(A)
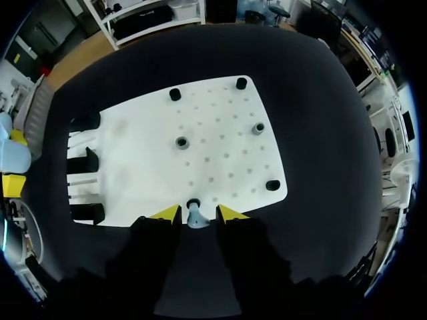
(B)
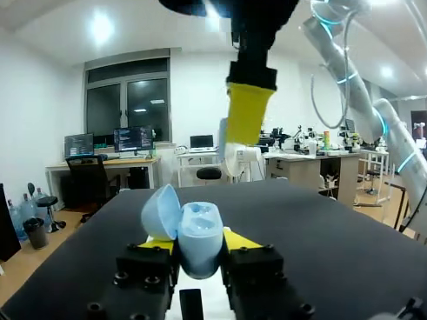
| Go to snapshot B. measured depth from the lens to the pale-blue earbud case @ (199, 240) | 8.7 cm. |
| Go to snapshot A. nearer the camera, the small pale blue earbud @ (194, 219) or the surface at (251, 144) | The small pale blue earbud @ (194, 219). |
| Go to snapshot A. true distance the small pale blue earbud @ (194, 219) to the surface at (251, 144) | 9.4 cm. |
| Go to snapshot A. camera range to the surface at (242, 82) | 14.7 cm. |
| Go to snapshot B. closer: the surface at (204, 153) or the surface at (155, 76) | The surface at (204, 153). |
